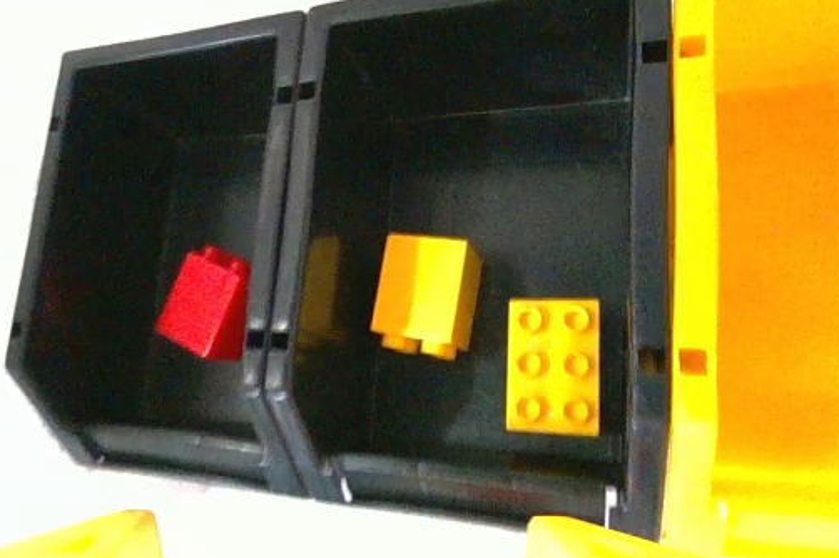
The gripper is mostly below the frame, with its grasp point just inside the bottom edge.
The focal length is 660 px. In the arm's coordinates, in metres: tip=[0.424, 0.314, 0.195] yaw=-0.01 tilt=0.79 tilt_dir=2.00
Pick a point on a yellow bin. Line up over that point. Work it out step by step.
Yellow bin: pixel (783, 223)
Where the gripper would land: (509, 506)
Gap right in the image ≈ 0.097 m
Gap up in the image ≈ 0.097 m
Image right, in the arm's axes = (cos(yaw), sin(yaw)) = (cos(-0.01), sin(-0.01)) = (1.000, -0.010)
Image up, in the arm's axes = (-sin(yaw), cos(yaw)) = (0.010, 1.000)
Move = gap right × image right + gap up × image up = 0.097 × (1.000, -0.010) + 0.097 × (0.010, 1.000) = (0.098, 0.096) m
New position = tip + move = (0.424, 0.314) + (0.098, 0.096) = (0.522, 0.410) m
Length of the move = √(0.098² + 0.096²) = 0.137 m
Lined up to begin with (within 0.02 m)? 0.137 ≥ 0.02, so no
